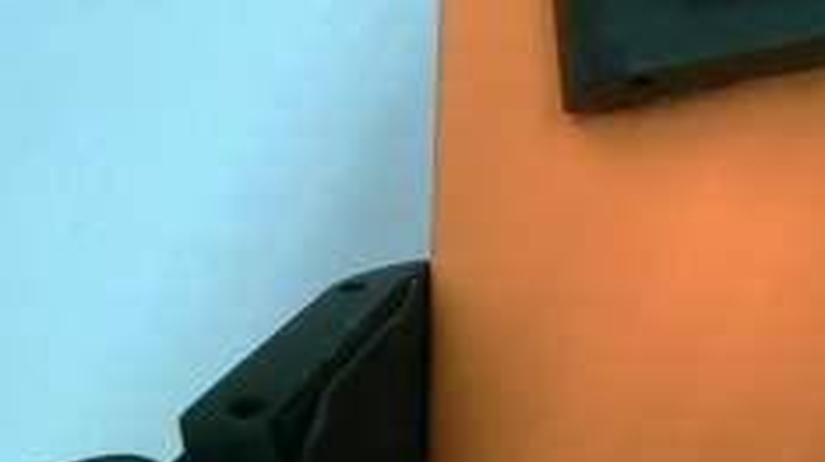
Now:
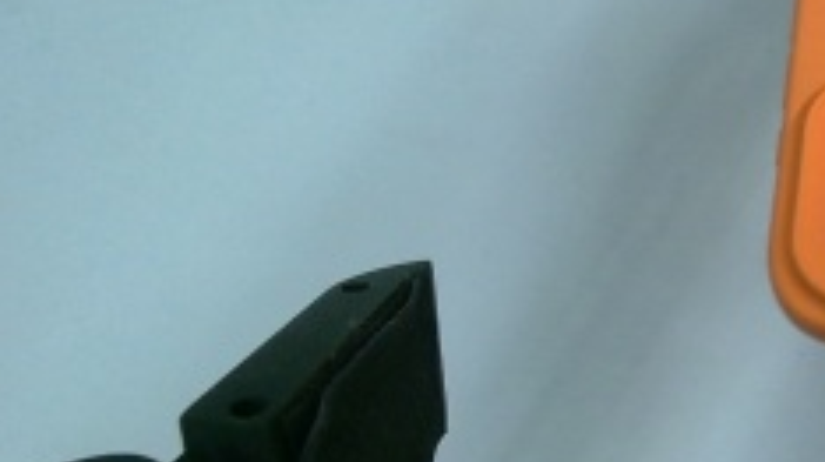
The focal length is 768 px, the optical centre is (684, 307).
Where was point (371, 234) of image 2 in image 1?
[178, 374]
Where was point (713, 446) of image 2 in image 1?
out of view
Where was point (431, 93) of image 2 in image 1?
[226, 193]
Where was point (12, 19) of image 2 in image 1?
out of view
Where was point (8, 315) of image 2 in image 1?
out of view
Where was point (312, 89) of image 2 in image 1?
[84, 209]
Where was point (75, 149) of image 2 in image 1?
out of view
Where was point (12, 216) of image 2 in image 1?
out of view
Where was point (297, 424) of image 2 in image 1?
on the gripper
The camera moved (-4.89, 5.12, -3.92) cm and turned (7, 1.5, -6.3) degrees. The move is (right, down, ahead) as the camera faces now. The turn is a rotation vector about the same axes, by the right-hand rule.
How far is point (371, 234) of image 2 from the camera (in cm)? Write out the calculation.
Same point in image 1: (178, 374)
Lens distortion: small
Corrected for the turn = (178, 374) rotated by (-7, -1.5, 6.3) degrees = (132, 413)
Parallax in x = 132 - 371 = -239 px
Pixels from centre = 132 - 684 = -552 px
Depth = (focal length * move right - pixels from centre * move ahead) / parallax = (768 * (-4.89) - (-552) * (-3.92)) / (-239) = (-3755.52 - 2163.84) / (-239) = -5919.36 / (-239) = 24.8 cm
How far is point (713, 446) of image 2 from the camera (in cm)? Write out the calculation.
Same point in image 1: out of view, so can't triangulate
Depth ≈ 24.5 cm
